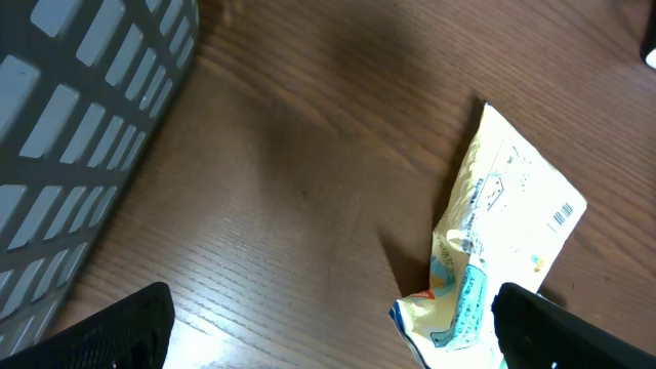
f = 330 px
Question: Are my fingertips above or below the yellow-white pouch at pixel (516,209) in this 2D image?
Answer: below

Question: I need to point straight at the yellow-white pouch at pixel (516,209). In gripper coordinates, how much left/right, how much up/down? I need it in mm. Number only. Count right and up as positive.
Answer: 139, -54

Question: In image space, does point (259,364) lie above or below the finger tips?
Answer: below

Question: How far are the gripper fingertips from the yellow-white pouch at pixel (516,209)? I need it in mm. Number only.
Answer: 208

